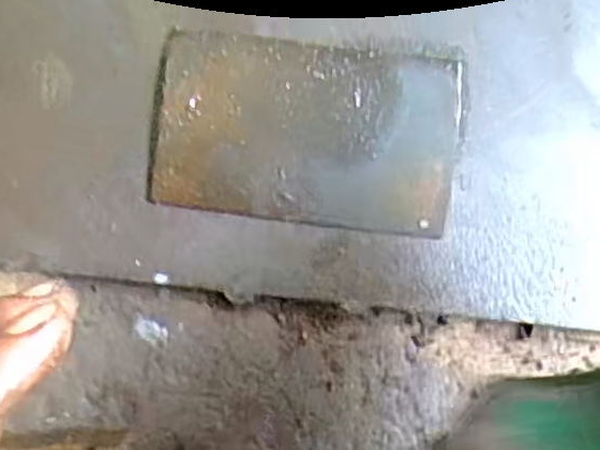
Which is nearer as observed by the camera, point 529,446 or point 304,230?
point 529,446

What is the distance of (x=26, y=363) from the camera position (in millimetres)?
143

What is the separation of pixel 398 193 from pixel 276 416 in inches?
4.04

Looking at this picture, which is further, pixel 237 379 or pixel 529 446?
pixel 237 379

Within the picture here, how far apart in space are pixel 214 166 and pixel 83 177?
5.4 cm

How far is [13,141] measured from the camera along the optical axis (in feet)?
0.984

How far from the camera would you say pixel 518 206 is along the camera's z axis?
29.8 cm

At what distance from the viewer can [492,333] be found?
0.312 meters

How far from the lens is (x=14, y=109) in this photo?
30.0 cm

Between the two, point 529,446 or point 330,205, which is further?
point 330,205

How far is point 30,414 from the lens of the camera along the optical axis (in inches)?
12.23

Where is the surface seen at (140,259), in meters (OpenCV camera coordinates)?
(-0.062, 0.014, 0.295)

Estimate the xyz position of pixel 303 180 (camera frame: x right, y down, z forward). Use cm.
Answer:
(0.1, -1.7, 29.4)

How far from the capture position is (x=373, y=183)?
294 millimetres

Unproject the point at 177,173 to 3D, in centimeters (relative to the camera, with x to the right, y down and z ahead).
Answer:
(-4.8, -2.0, 29.4)

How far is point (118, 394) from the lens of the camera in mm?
311

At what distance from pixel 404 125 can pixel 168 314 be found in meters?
0.121

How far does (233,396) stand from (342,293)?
0.063m

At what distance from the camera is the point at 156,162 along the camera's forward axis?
0.294 meters

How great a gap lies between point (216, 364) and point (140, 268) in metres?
0.051

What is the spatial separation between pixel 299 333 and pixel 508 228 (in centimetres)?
9.3
